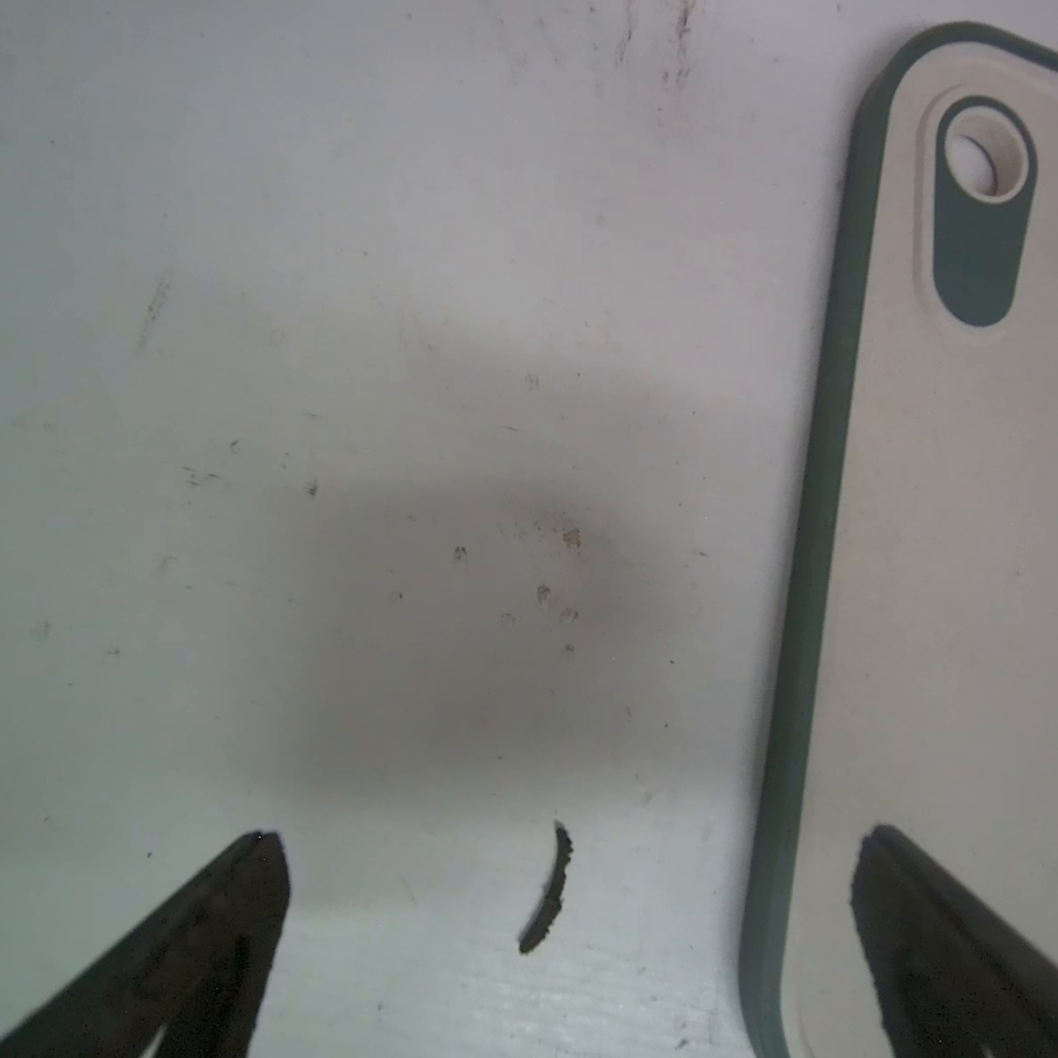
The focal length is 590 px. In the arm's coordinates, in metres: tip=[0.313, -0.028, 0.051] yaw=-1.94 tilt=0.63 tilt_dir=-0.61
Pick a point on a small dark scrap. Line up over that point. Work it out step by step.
Small dark scrap: at (538, 927)
Going straight down, the gripper lands at: (545, 781)
Gap right in the picture ≈ -0.001 m
Gap up in the picture ≈ -0.030 m
Picture right, in the arm's axes = (cos(yaw), sin(yaw)) = (cos(-1.94), sin(-1.94)) = (-0.361, -0.933)
Picture up, in the arm's axes = (-sin(yaw), cos(yaw)) = (0.933, -0.361)
Move = gap right * picture right + gap up * picture up = -0.001 * (-0.361, -0.933) + (-0.030) * (0.933, -0.361) = (-0.028, 0.012) m
Goal = tip + move = (0.313, -0.028) + (-0.028, 0.012) = (0.285, -0.016) m
Length of the move = sqrt((-0.028)^2 + 0.012^2) = 0.030 m
Lined up before the move (within 0.02 m)? 0.030 >= 0.02, so no
